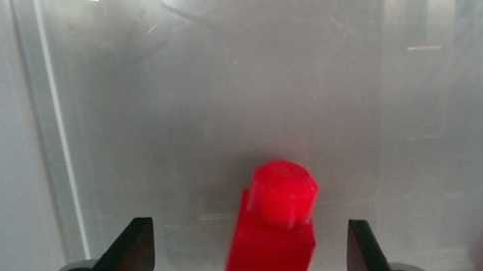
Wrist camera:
| the small red block distance (gripper tips) | 22 millimeters |
